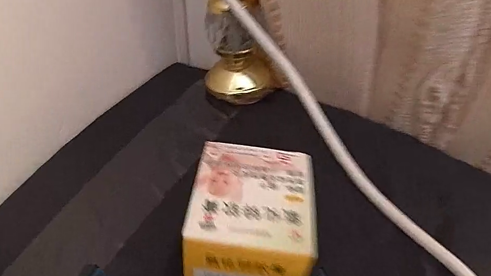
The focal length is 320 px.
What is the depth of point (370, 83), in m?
0.188
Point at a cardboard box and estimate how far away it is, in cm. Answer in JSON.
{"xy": [249, 239], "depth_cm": 10.1}
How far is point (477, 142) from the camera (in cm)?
16.4
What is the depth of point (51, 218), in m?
0.158
